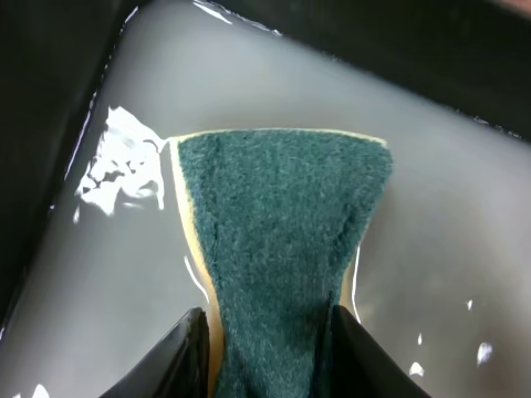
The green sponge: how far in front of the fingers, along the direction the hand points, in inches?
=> 0.4 inches
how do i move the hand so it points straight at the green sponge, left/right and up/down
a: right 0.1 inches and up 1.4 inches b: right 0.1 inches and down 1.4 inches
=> a
